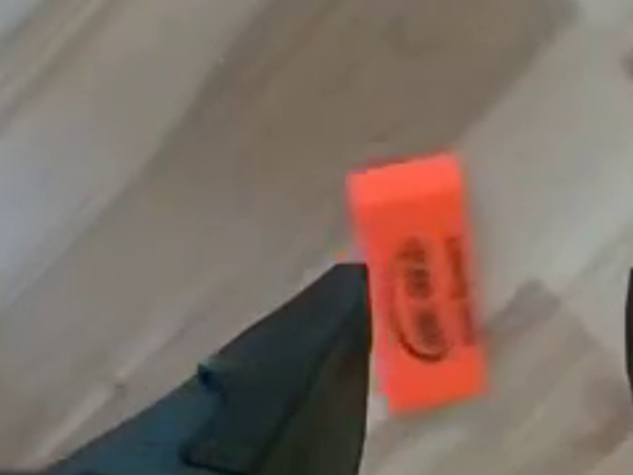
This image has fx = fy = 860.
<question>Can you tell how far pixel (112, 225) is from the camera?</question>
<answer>17 cm.</answer>
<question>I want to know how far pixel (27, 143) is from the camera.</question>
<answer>16 cm.</answer>
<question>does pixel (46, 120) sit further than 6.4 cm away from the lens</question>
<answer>Yes.</answer>
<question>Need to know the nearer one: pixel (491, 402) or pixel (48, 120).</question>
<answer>Pixel (48, 120).</answer>
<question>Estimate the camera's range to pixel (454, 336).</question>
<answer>17 cm.</answer>
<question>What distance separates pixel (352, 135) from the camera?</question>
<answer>16 cm.</answer>
